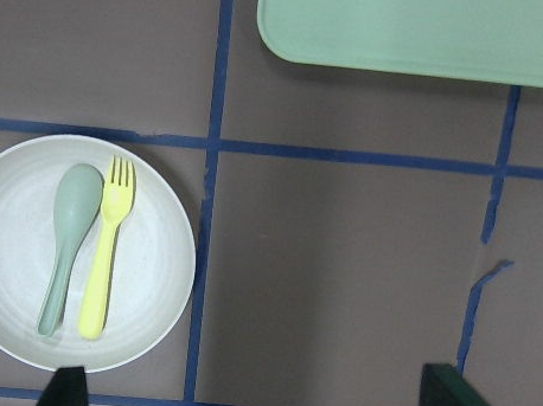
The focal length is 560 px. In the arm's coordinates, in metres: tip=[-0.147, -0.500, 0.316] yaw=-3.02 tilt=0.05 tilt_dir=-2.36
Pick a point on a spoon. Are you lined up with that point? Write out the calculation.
Spoon: at (80, 188)
Where the gripper would land: (221, 226)
Gap right in the picture: about -0.116 m
Gap up in the picture: about 0.034 m
Picture right, in the arm's axes = (cos(yaw), sin(yaw)) = (cos(-3.02), sin(-3.02)) = (-0.993, -0.121)
Picture up, in the arm's axes = (-sin(yaw), cos(yaw)) = (0.121, -0.993)
Move = gap right * picture right + gap up * picture up = -0.116 * (-0.993, -0.121) + 0.034 * (0.121, -0.993) = (0.119, -0.020) m
Goal = tip + move = (-0.147, -0.500) + (0.119, -0.020) = (-0.028, -0.520) m
Distance to move = sqrt(0.119^2 + (-0.020)^2) = 0.121 m
Lined up (within 0.02 m)? 0.121 >= 0.02, so no
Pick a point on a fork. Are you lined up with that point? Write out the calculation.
Fork: at (120, 186)
Where the gripper would land: (221, 226)
Gap right in the picture: about -0.081 m
Gap up in the picture: about 0.036 m
Picture right, in the arm's axes = (cos(yaw), sin(yaw)) = (cos(-3.02), sin(-3.02)) = (-0.993, -0.121)
Picture up, in the arm's axes = (-sin(yaw), cos(yaw)) = (0.121, -0.993)
Move = gap right * picture right + gap up * picture up = -0.081 * (-0.993, -0.121) + 0.036 * (0.121, -0.993) = (0.085, -0.026) m
Goal = tip + move = (-0.147, -0.500) + (0.085, -0.026) = (-0.062, -0.526) m
Distance to move = sqrt(0.085^2 + (-0.026)^2) = 0.089 m
Lined up (within 0.02 m)? 0.089 >= 0.02, so no
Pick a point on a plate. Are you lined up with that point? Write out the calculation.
Plate: at (1, 236)
Where the gripper would land: (221, 226)
Gap right in the picture: about -0.186 m
Gap up in the picture: about -0.004 m
Picture right, in the arm's axes = (cos(yaw), sin(yaw)) = (cos(-3.02), sin(-3.02)) = (-0.993, -0.121)
Picture up, in the arm's axes = (-sin(yaw), cos(yaw)) = (0.121, -0.993)
Move = gap right * picture right + gap up * picture up = -0.186 * (-0.993, -0.121) + (-0.004) * (0.121, -0.993) = (0.184, 0.026) m
Goal = tip + move = (-0.147, -0.500) + (0.184, 0.026) = (0.037, -0.474) m
Distance to move = sqrt(0.184^2 + 0.026^2) = 0.186 m
Lined up (within 0.02 m)? 0.186 >= 0.02, so no
